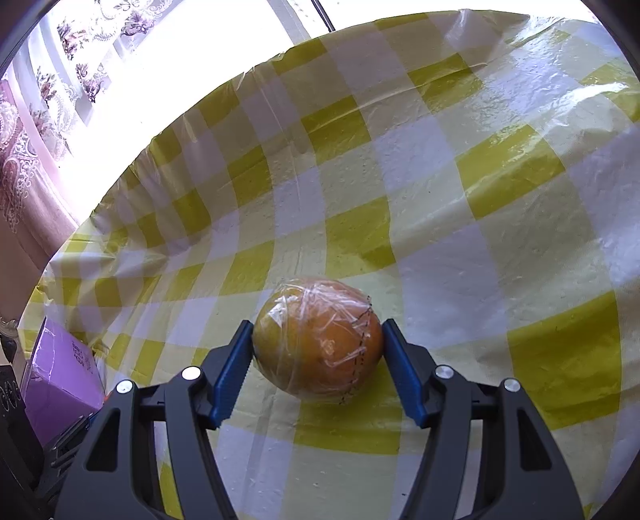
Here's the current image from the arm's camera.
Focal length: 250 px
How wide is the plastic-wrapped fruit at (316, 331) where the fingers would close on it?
Probably around 5.8 cm.
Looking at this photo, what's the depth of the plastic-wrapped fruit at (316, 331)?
That's 9.6 cm.
